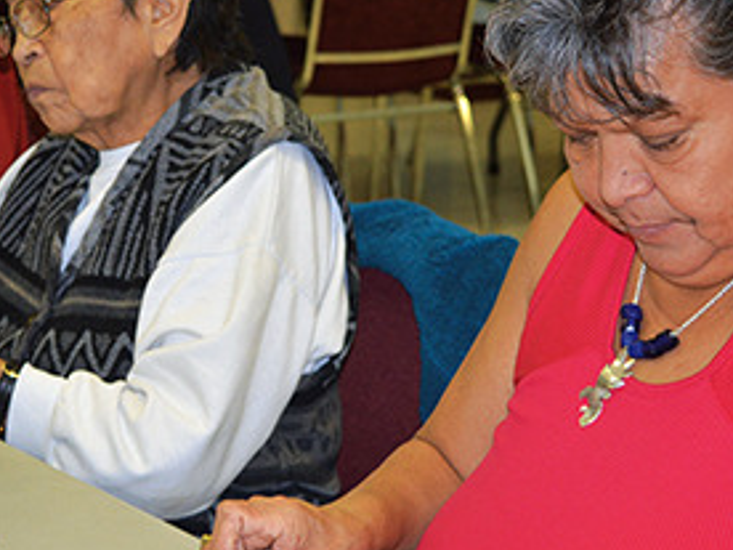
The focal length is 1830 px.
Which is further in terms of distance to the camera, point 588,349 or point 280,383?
point 280,383

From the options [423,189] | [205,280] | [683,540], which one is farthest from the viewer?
[423,189]

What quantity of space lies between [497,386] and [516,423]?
101 mm

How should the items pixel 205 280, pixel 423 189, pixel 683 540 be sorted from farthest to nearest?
pixel 423 189
pixel 205 280
pixel 683 540

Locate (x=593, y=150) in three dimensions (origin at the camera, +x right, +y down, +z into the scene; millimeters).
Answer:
(185, -102, 1519)

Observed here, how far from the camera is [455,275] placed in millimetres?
2133

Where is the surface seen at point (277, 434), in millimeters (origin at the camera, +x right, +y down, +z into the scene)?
(-101, 181, 2085)

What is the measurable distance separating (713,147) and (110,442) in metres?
0.80

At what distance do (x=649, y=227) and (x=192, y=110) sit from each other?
2.56 ft

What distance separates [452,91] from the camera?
6288 millimetres

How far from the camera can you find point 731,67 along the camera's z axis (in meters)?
1.43

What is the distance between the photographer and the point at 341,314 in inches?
82.3

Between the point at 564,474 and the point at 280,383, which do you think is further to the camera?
the point at 280,383

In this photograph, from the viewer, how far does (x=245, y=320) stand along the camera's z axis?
77.8 inches

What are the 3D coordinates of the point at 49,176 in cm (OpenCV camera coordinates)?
(-41, -13, 235)

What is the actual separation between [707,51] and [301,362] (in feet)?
2.45

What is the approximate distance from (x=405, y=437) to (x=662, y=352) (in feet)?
2.36

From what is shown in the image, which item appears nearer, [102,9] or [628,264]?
[628,264]

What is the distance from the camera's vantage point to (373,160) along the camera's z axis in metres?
6.92

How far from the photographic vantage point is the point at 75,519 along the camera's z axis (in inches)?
62.6

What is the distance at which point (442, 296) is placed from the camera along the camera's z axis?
2143mm

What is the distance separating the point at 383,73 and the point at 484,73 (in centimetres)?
76

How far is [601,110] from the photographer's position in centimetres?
148
